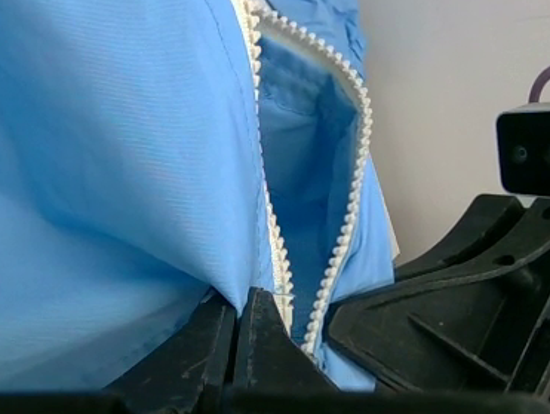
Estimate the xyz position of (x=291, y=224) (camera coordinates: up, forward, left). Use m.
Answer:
(-0.006, 0.184, -0.005)

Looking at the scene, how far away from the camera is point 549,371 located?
0.696 feet

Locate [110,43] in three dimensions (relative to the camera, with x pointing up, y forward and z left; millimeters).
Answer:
(32, 117, 33)

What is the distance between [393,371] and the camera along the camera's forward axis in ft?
0.650

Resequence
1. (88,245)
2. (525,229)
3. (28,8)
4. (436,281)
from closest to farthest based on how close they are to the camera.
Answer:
(28,8), (88,245), (436,281), (525,229)

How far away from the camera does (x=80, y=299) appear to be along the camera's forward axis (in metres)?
0.132

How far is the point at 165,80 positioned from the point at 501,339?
6.64 inches

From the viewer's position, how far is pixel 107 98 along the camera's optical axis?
0.117 m

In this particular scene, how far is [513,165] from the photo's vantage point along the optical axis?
0.963 feet

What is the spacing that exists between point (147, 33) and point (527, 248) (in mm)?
170

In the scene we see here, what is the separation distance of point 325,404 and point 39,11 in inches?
4.14

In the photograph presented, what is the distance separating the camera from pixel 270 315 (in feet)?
0.386

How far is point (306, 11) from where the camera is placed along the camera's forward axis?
0.586m

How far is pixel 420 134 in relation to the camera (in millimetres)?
726

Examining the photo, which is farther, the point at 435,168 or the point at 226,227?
the point at 435,168

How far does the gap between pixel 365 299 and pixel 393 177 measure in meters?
0.577

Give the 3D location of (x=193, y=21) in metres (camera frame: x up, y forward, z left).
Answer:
(0.039, 0.126, 0.017)

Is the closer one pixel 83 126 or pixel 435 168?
pixel 83 126

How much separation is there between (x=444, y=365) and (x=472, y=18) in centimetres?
55.1

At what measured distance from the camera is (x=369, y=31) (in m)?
0.724

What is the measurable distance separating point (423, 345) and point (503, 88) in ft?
1.759

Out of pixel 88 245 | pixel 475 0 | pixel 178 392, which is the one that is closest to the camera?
pixel 178 392

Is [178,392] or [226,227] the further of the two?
[226,227]
